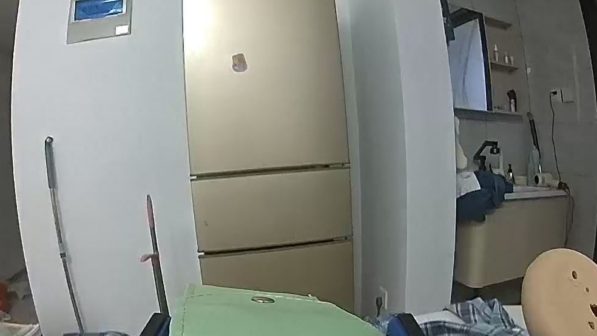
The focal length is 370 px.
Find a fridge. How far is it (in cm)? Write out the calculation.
Location: (264, 73)
Endpoints: (188, 133), (345, 125)
Span in pixels = √((345 − 188)² + (133 − 125)²) = 157 px
Real span ≈ 51.0 cm
Depth = focal length × real span / span in pixels = 370 × 51.0 / 157 = 120.2 cm
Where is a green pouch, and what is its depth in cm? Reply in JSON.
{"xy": [223, 324], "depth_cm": 10.8}
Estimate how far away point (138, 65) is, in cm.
150.1
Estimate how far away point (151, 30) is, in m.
1.483
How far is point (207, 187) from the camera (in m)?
1.150
